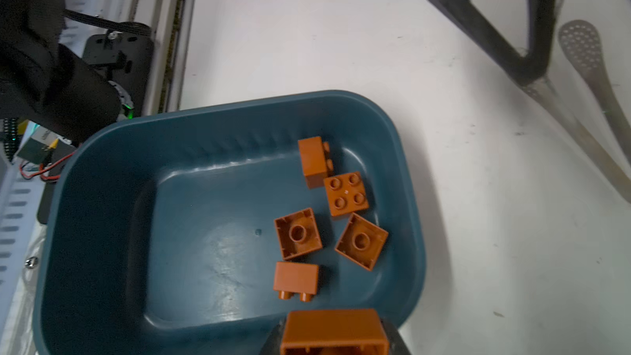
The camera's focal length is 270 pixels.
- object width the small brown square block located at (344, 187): 3.2 cm
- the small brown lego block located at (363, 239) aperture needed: 3.3 cm
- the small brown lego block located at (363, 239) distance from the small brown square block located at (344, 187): 4.3 cm
